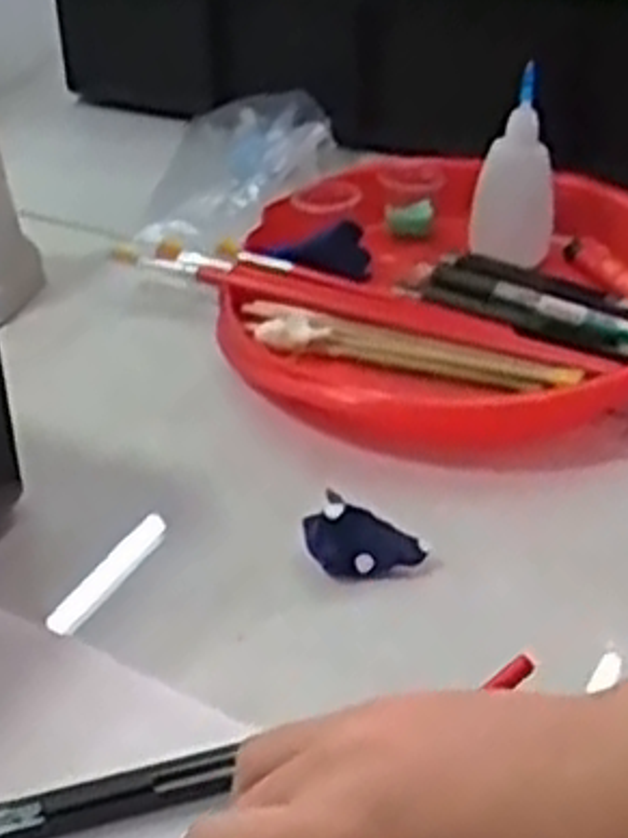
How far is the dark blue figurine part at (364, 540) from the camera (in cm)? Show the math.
Opposite edges: (309, 514), (405, 571)
Physical size ≈ 4.4 cm
Size in pixels = √((405 − 309)² + (571 − 514)²) = 112 px
Focal length ≈ 1340 px
Depth = focal length × physical size / size in pixels = 1340 × 4.4 / 112 = 52.6 cm
